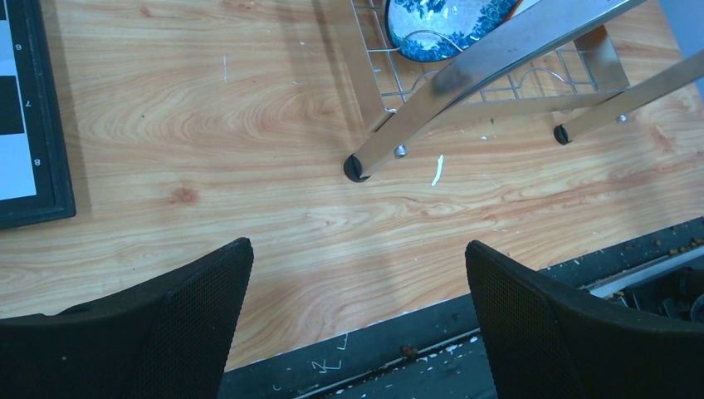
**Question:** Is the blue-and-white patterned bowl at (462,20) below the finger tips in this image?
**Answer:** No.

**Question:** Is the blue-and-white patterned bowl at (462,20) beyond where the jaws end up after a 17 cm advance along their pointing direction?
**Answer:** Yes.

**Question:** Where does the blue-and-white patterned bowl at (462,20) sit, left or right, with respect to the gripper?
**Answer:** Right, no doubt.

